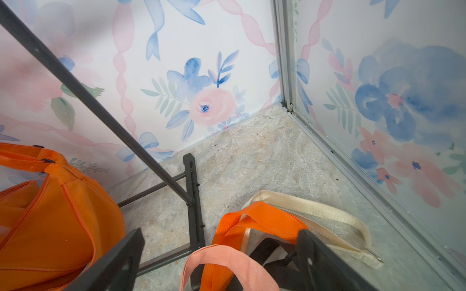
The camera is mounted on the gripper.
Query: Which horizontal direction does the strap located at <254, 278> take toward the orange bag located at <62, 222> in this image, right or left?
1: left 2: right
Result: 1: left
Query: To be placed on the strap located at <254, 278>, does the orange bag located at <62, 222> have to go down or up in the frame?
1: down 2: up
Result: 1: down
